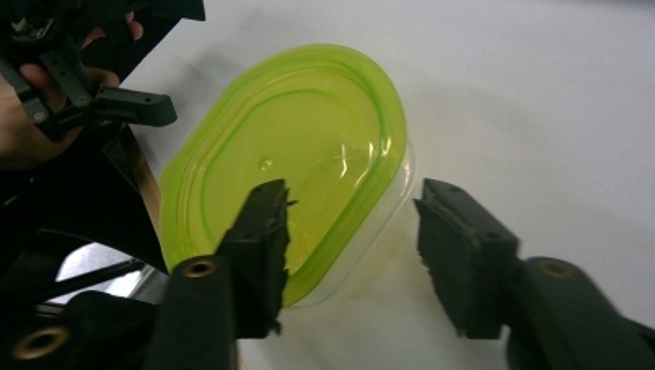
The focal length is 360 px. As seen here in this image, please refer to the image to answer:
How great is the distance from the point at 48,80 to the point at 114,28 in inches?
2.46

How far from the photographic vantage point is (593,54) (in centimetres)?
14.5

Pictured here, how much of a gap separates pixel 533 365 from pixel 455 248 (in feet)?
0.084

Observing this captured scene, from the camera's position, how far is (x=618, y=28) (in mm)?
144

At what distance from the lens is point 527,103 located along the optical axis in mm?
151

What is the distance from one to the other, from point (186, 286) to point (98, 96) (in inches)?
7.46

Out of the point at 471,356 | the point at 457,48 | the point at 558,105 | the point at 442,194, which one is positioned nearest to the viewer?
the point at 442,194

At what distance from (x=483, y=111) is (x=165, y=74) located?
1.042ft

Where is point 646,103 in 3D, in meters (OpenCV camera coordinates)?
(0.115, -0.029, 0.129)

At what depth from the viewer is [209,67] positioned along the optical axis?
12.50 inches

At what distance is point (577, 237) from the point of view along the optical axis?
0.402 feet

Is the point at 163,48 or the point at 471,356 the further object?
the point at 163,48

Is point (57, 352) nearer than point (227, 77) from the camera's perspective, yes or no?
Yes

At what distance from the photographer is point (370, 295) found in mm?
153

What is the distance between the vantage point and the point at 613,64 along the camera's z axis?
0.140m

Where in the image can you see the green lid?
(290, 147)

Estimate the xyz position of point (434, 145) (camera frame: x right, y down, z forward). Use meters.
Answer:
(0.050, -0.018, 0.167)

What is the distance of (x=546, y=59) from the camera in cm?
15.5
